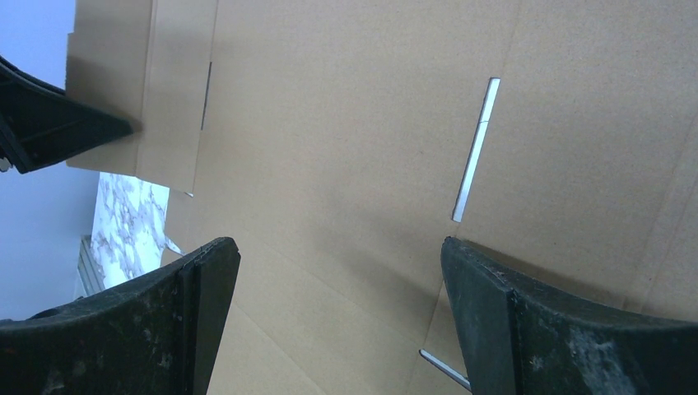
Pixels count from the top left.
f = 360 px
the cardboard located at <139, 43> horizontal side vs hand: Left.
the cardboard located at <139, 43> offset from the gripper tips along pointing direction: 22 cm.
